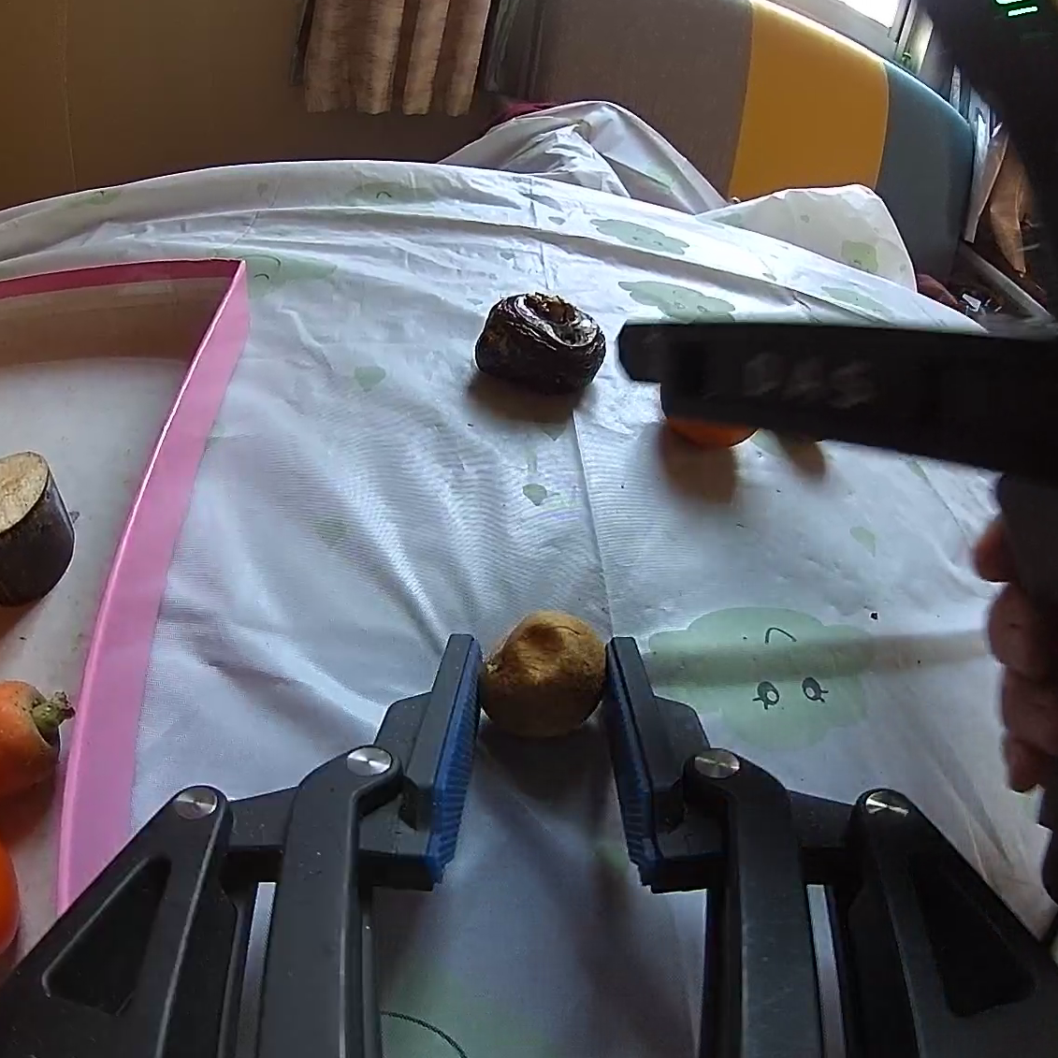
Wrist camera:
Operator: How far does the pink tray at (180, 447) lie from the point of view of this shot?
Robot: Around 12.4 centimetres.
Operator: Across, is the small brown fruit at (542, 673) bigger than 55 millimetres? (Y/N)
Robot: N
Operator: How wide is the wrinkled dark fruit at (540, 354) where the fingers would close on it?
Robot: The wrinkled dark fruit at (540, 354): about 4.5 centimetres.
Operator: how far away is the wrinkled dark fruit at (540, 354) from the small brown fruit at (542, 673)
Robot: They're about 12.0 centimetres apart.
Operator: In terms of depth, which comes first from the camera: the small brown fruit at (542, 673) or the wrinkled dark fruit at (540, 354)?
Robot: Pretty sure it's the small brown fruit.
